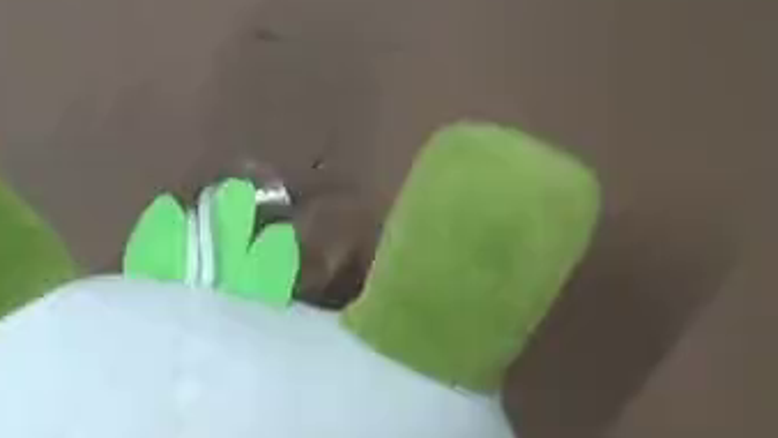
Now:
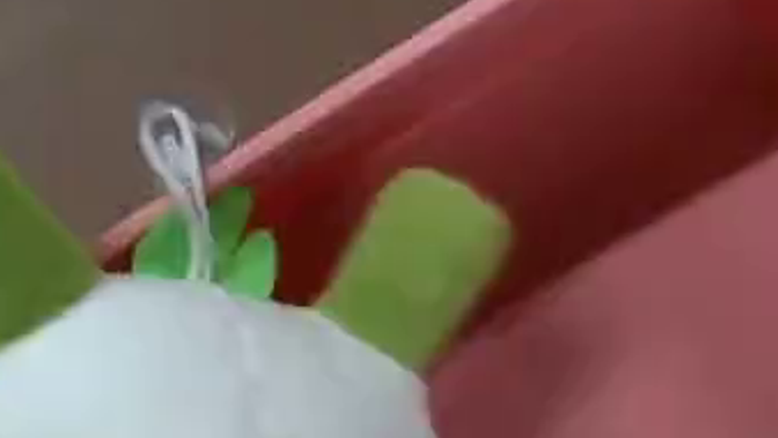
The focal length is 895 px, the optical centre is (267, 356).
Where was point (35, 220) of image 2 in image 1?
moved
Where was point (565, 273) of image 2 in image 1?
out of view
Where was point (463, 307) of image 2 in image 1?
moved
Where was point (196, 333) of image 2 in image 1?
moved
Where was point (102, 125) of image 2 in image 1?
out of view
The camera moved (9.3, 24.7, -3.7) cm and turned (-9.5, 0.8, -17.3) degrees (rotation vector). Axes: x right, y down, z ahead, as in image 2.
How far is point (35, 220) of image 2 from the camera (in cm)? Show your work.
Match in image 1: it moved, so can't triangulate
Depth ~ 13.3 cm
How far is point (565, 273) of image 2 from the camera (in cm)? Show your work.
Match in image 1: out of view, so can't triangulate
Depth ~ 27.2 cm
